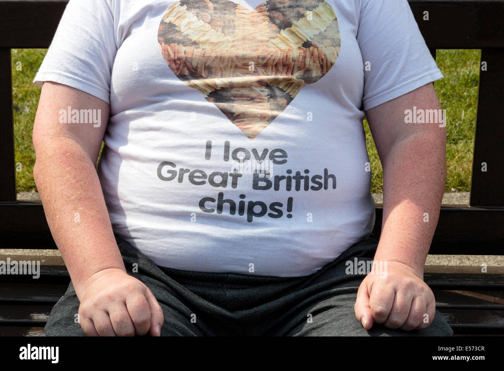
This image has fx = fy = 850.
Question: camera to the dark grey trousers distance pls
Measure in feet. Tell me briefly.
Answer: Roughly 4.0 feet from the viewpoint.

